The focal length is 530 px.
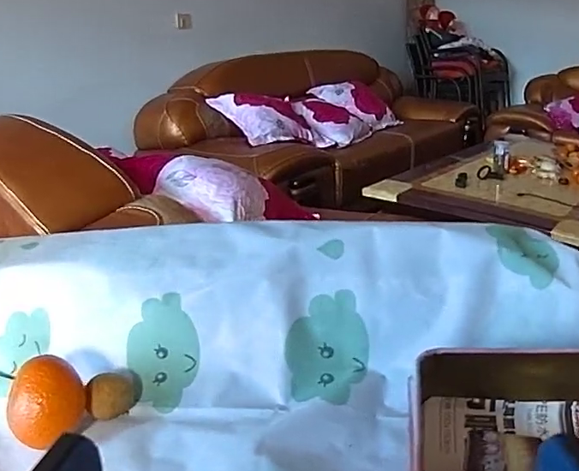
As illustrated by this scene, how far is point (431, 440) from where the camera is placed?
21.3 centimetres

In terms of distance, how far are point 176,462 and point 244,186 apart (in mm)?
1191

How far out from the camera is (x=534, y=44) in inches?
149.12

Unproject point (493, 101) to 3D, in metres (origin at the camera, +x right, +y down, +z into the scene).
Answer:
(1.621, -1.109, 3.906)

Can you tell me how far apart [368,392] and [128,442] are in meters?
0.122

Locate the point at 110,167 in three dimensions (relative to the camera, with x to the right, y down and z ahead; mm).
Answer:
(-419, -165, 1180)

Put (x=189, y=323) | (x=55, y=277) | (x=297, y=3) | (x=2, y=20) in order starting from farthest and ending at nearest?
(x=297, y=3) → (x=2, y=20) → (x=55, y=277) → (x=189, y=323)

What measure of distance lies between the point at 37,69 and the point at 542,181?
218.9 centimetres

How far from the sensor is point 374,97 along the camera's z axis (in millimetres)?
3210

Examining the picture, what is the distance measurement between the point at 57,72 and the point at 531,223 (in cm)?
211.0

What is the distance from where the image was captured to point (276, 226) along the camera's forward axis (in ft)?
1.024

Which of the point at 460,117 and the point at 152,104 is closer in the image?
the point at 152,104

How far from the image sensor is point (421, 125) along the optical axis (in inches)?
124.29

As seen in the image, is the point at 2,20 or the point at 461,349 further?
the point at 2,20

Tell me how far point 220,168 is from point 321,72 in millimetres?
2020

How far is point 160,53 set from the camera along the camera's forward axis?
264.6 centimetres

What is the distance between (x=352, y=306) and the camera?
0.273m

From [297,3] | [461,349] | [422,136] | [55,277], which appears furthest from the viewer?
[297,3]

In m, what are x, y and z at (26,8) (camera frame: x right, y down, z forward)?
(-1.206, -1.062, 2.030)

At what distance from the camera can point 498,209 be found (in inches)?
58.29

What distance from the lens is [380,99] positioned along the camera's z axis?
10.806ft

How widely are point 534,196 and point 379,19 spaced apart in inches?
116.09

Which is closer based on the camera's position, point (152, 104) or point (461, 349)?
point (461, 349)
